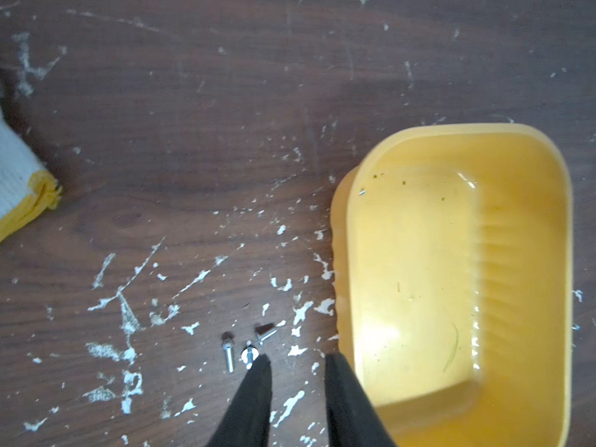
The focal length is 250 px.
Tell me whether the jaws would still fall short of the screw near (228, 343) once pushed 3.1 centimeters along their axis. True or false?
true

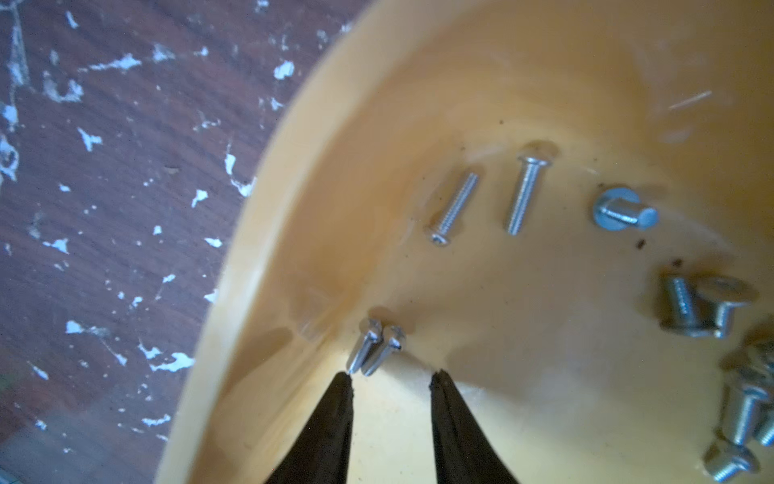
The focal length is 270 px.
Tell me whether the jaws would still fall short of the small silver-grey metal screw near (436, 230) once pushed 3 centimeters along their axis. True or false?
false

